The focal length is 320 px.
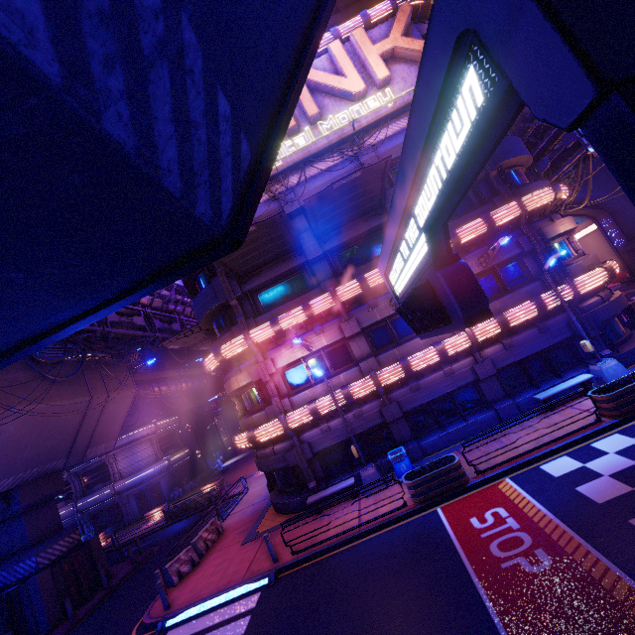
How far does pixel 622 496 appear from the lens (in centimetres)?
805

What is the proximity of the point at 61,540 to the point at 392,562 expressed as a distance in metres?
20.4

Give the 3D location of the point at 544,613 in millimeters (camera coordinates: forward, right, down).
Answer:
(6188, 4418, 5772)

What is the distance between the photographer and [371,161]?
17.6 metres

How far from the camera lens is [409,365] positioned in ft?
50.0

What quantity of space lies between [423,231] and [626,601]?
7.90 meters

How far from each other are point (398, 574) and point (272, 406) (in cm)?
923

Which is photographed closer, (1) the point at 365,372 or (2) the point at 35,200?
(2) the point at 35,200

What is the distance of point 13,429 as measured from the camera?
16.6 meters

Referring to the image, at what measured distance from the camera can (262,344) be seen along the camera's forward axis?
1684 cm

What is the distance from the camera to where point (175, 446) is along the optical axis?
4272cm

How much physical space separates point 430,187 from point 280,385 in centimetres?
1565

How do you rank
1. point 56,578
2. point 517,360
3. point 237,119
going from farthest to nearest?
1. point 56,578
2. point 517,360
3. point 237,119

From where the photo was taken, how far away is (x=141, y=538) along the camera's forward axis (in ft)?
87.6

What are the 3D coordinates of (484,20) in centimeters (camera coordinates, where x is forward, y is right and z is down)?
(137, 72, -129)

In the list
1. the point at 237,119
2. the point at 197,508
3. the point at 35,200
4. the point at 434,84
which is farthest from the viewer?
the point at 197,508

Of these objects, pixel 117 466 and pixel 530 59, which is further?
pixel 117 466

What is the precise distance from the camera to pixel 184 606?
12.3 meters

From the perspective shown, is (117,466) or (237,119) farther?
(117,466)

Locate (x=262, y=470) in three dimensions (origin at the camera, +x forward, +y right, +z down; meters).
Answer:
(17.52, -3.04, 8.46)

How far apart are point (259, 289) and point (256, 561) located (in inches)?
503

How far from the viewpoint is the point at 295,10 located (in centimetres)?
257

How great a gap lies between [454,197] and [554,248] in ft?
60.1
